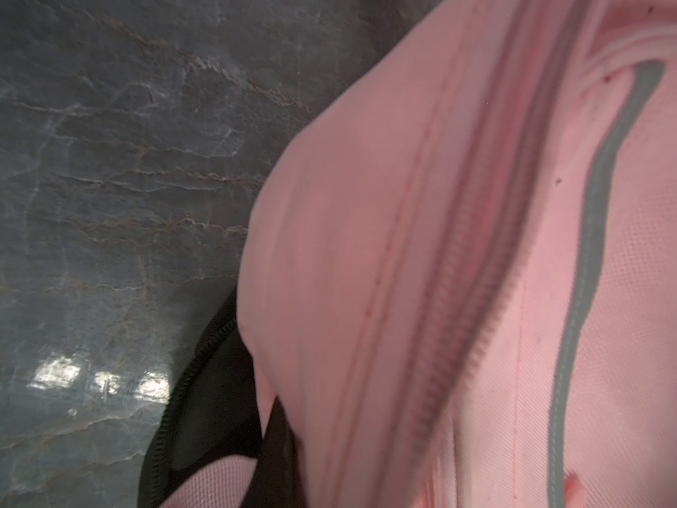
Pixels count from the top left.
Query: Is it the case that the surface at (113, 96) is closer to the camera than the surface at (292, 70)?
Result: yes
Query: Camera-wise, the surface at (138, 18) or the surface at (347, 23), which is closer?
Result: Looks like the surface at (138, 18).
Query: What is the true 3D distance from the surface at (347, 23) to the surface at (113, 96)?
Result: I'd say 4.1 in.
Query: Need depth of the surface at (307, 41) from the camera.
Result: It's 4.9 in away.
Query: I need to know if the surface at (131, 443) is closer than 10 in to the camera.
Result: yes
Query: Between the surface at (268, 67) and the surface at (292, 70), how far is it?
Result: approx 0.4 in
